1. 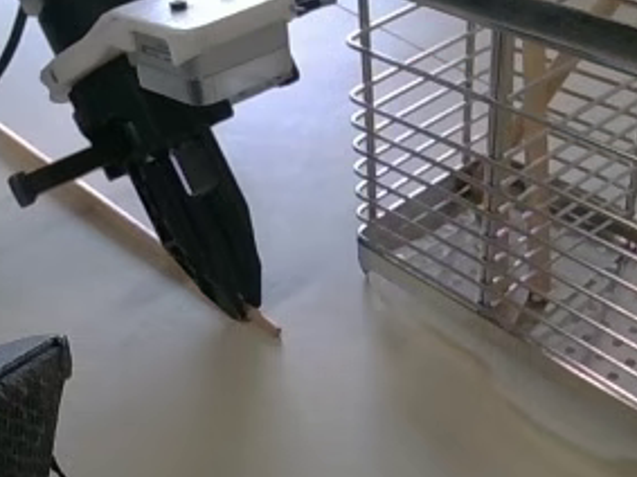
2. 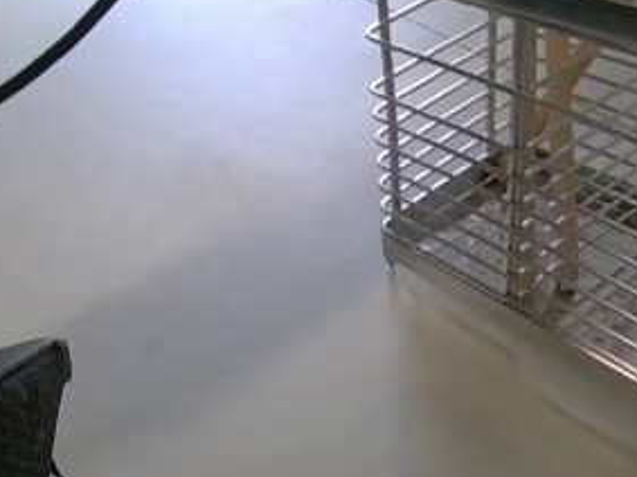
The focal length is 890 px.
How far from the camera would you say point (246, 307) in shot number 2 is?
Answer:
364 millimetres
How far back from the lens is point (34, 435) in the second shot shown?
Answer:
87 millimetres
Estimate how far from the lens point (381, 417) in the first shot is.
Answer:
311 millimetres
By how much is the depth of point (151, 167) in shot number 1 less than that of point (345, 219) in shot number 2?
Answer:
66 millimetres
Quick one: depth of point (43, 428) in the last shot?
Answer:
90 millimetres
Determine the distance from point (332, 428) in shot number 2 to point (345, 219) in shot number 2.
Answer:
123 millimetres
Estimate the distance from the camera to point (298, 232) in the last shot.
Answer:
401 millimetres
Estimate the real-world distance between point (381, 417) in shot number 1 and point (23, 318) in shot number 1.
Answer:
158 millimetres
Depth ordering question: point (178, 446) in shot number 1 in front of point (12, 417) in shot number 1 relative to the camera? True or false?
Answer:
False
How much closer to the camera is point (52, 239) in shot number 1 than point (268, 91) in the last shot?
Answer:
99 millimetres
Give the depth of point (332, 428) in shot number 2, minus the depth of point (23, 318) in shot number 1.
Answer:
-57 millimetres
